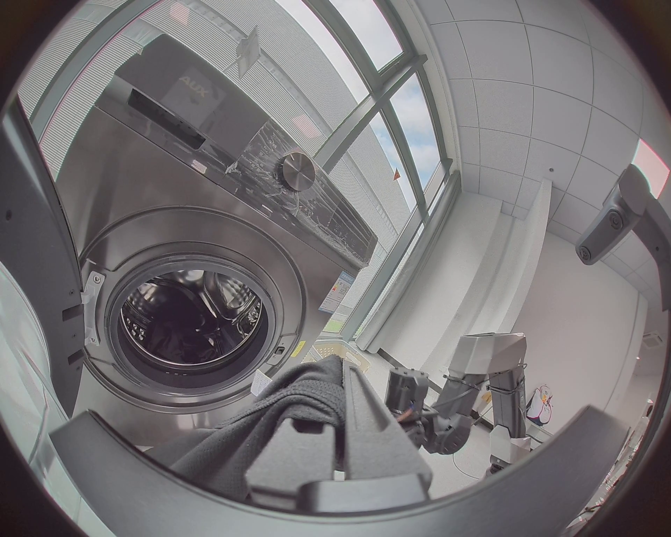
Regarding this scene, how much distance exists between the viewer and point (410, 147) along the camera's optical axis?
5.054 ft

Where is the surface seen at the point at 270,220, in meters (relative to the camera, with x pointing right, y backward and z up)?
(-0.099, -0.265, 0.073)

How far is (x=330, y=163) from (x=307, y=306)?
0.92 metres

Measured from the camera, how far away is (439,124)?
1561 millimetres

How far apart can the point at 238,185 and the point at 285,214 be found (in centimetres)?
8.4

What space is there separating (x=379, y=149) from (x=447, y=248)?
1.68 meters

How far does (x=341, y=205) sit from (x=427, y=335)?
92.28 inches

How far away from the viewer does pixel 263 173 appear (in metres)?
0.22

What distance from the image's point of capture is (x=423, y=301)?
88.40 inches

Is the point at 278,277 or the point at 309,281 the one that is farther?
the point at 309,281

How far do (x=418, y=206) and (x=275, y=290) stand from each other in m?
2.30

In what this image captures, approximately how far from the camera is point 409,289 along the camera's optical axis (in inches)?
92.32

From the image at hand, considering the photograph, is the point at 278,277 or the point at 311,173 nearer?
the point at 311,173

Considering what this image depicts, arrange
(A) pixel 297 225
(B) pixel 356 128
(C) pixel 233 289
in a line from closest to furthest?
(A) pixel 297 225 → (C) pixel 233 289 → (B) pixel 356 128

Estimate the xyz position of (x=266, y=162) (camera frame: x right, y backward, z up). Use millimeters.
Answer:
(-94, -219, 145)

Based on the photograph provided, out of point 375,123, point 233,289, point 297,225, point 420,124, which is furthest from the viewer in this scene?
point 420,124

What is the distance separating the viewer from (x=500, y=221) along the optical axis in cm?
192.3

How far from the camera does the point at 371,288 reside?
215.6cm

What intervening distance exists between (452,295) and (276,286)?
2410 millimetres

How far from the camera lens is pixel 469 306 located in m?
1.95

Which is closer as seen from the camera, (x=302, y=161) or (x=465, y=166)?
(x=302, y=161)

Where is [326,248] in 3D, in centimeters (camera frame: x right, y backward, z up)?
(-1.6, -36.2, 3.9)

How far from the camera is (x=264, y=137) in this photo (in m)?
0.20
